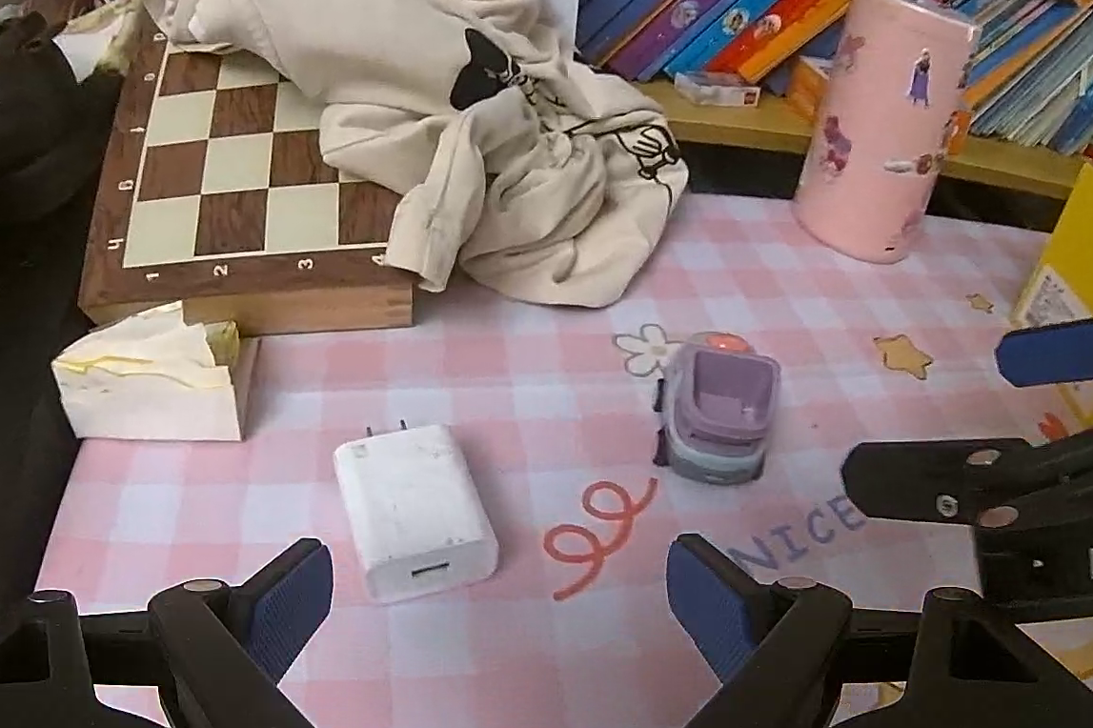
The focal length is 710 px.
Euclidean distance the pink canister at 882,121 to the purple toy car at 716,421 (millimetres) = 238
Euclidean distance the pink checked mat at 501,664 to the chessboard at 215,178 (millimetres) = 233
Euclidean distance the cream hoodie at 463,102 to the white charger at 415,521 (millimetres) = 184
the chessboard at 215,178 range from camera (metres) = 0.290
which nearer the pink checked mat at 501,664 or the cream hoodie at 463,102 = pink checked mat
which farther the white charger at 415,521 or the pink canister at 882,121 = pink canister
